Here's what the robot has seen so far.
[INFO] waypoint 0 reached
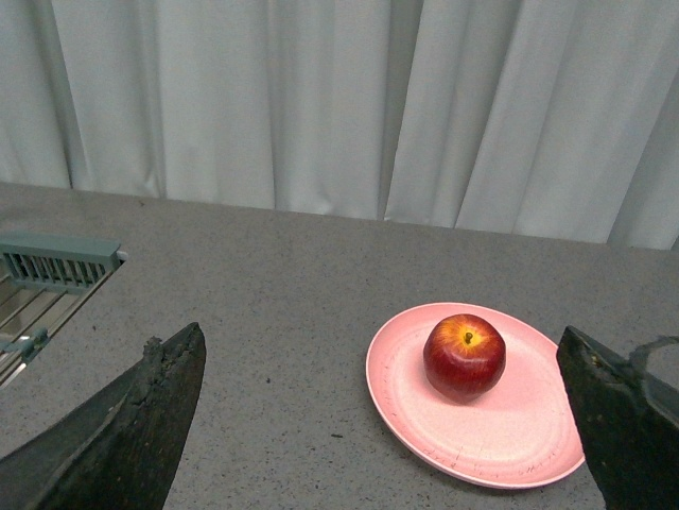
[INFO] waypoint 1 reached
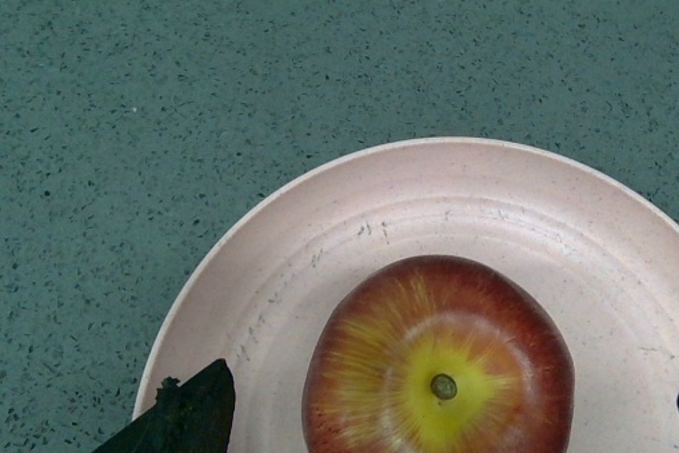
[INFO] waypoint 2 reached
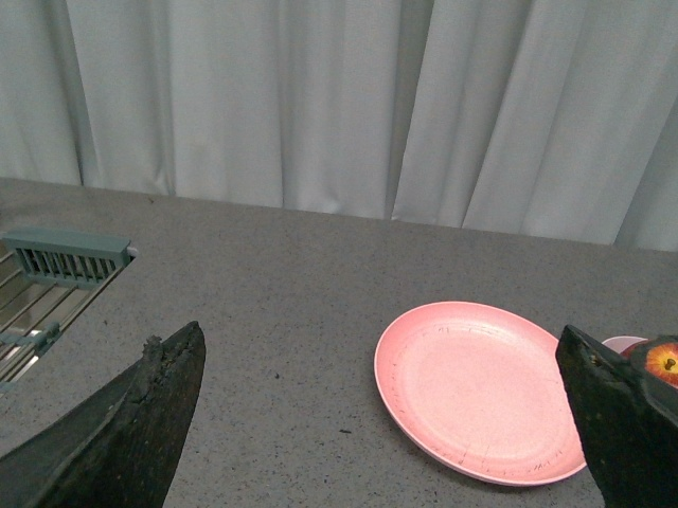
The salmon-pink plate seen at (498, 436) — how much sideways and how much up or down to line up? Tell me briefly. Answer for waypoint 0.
The move is 14.2 centimetres right and 27.6 centimetres down.
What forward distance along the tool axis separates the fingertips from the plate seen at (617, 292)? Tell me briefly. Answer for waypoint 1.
About 10.8 centimetres.
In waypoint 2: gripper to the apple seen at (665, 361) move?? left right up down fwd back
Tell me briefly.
You'd move 30.8 centimetres right, 22.1 centimetres down and 22.3 centimetres forward.
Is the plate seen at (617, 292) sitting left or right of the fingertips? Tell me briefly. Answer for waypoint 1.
The plate seen at (617, 292)? right.
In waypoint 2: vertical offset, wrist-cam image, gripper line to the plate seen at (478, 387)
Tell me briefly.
Roughly 27.2 centimetres down.
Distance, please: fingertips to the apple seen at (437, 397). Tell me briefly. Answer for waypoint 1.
3.2 centimetres, roughly.
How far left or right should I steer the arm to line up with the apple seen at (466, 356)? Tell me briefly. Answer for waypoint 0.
Close to 10.9 centimetres right.
